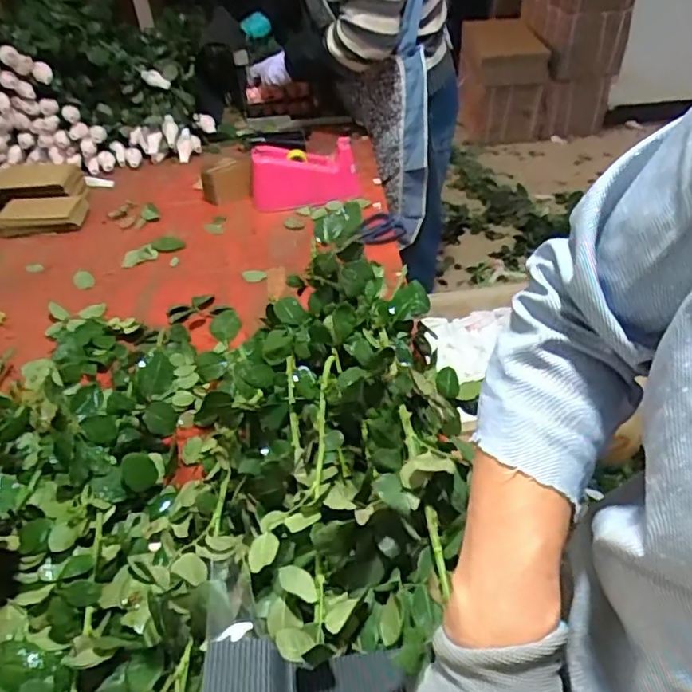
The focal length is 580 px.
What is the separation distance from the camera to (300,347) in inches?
26.50

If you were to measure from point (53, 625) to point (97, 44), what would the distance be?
4.656 ft

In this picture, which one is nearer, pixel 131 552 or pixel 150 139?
pixel 131 552

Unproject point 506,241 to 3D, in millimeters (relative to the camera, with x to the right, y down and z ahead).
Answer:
(704, -459, 2562)

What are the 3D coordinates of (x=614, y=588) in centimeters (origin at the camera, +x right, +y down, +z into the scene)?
(14.1, 12.8, 30.8)

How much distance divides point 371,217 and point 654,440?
36.12 inches

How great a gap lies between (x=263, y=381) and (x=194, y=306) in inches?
14.74

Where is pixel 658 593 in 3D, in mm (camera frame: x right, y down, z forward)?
(144, 114, 270)

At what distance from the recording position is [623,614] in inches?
11.75

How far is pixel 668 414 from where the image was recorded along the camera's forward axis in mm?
242

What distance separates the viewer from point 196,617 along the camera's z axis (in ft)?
1.56

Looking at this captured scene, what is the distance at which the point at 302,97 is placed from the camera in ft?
5.00

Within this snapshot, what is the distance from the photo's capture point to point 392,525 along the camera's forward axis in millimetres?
472

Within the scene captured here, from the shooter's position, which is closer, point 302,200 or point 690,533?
point 690,533

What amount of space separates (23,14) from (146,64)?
1.007ft

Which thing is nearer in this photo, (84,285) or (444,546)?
(444,546)

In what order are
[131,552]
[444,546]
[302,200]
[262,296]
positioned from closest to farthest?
[444,546] → [131,552] → [262,296] → [302,200]

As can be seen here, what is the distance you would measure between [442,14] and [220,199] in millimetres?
723

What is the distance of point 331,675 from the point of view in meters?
0.41

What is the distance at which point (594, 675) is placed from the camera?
0.34 meters

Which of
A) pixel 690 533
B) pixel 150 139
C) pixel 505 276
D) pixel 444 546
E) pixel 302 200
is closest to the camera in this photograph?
pixel 690 533

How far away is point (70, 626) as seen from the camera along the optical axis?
552 millimetres

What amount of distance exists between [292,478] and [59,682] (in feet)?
0.86
